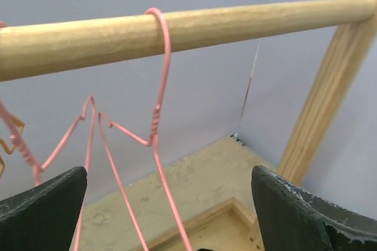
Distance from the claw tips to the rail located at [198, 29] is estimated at one hundred nine millimetres.
